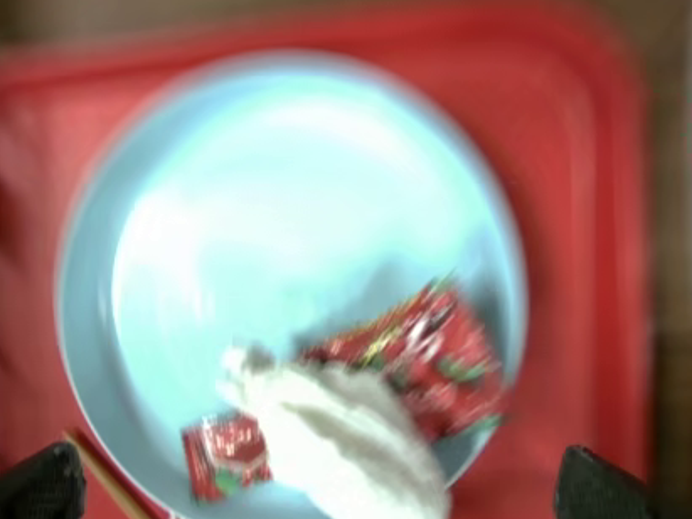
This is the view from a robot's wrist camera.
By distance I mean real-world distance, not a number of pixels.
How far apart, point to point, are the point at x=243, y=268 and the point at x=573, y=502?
about 16.2 cm
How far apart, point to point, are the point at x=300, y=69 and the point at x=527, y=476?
about 17.5 cm
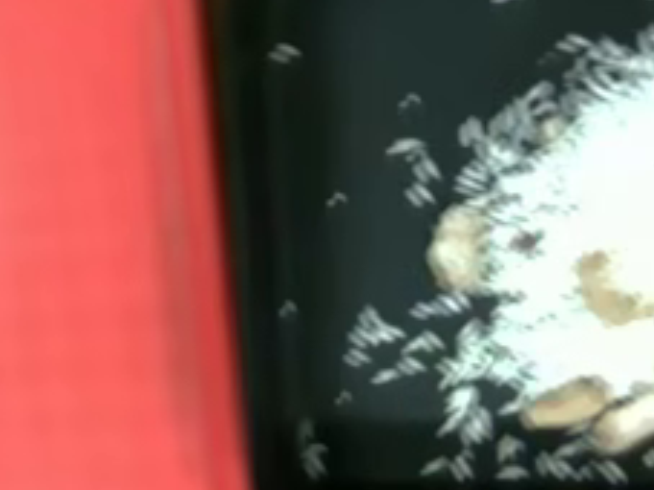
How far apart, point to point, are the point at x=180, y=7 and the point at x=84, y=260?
about 9.0 cm
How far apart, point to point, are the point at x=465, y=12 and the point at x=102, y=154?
about 12.3 cm
